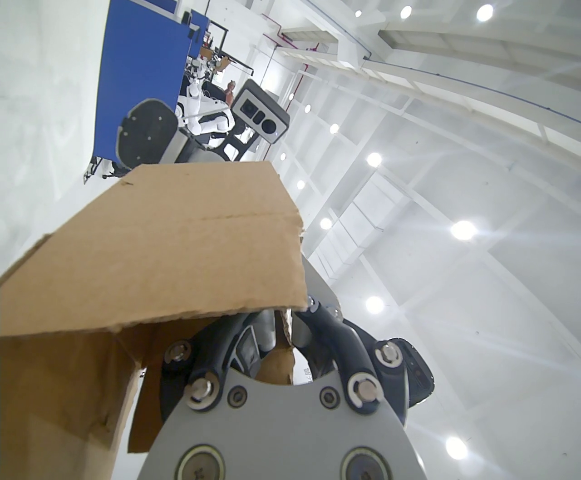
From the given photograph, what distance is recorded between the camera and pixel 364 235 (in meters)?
6.46

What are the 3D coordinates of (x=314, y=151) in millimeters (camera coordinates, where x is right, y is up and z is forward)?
(1254, 3742, 8571)

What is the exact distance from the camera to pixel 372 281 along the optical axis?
20.003 ft

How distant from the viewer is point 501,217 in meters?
4.07

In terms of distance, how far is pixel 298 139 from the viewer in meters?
9.40

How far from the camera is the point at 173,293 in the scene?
0.171ft

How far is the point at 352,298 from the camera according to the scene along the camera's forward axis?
6.54m

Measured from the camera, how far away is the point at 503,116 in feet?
11.73

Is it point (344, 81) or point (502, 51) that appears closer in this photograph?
point (502, 51)

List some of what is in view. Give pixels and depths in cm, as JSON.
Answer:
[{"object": "carton", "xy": [160, 245], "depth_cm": 6.3}]

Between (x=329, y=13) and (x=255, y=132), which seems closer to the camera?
(x=255, y=132)

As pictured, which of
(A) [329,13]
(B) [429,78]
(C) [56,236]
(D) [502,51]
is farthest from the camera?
(A) [329,13]

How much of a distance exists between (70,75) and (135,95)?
66.1 centimetres

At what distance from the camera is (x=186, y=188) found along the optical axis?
0.09m

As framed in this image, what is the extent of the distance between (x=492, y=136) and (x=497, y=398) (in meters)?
5.11

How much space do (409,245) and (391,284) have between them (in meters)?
1.11

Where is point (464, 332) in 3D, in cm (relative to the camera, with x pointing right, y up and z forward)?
(366.1, -172.5, 417.9)

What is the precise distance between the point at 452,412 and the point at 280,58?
1210.4 centimetres
